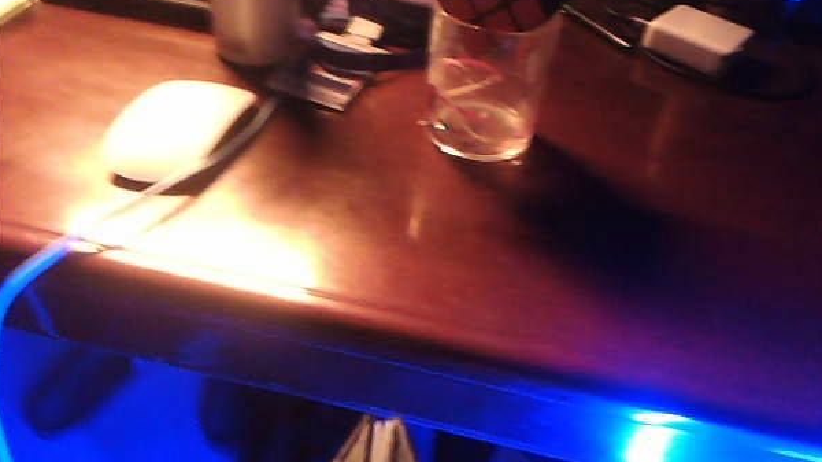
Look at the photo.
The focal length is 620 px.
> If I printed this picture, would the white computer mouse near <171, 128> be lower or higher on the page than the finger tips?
In the picture, the white computer mouse near <171, 128> appears higher than the finger tips.
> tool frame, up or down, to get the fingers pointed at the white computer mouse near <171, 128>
Shift down.
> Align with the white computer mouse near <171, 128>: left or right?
Going by the photo, left.
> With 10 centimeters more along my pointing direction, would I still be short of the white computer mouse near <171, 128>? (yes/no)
yes
